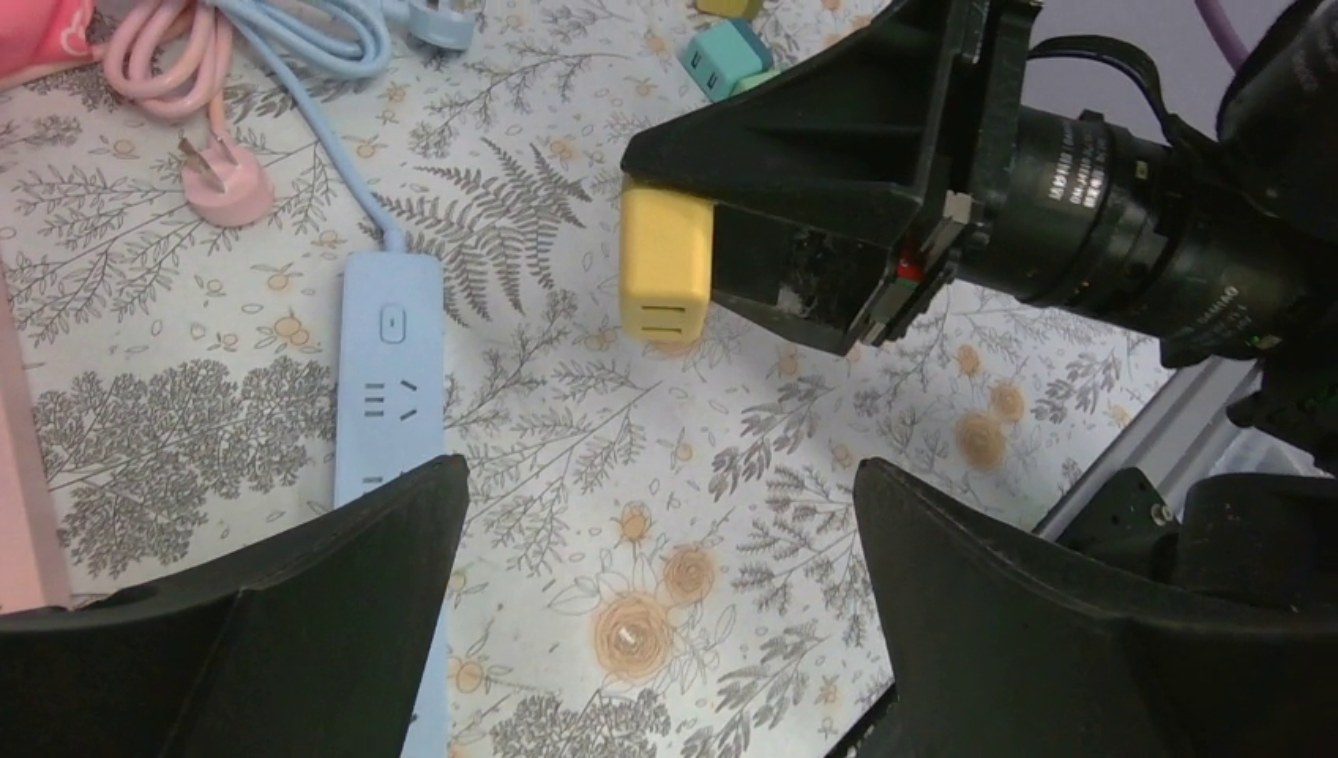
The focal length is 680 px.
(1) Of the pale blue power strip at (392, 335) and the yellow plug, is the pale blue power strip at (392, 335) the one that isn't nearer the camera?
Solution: Yes.
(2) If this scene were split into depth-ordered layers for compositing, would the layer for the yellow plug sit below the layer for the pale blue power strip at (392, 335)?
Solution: No.
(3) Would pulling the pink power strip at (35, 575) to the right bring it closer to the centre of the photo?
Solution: Yes.
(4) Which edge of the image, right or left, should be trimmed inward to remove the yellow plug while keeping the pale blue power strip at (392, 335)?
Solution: Right.
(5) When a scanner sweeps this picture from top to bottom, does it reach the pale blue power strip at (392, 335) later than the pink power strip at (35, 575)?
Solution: No.
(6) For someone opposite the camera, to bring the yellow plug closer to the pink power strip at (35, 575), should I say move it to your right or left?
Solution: Right.
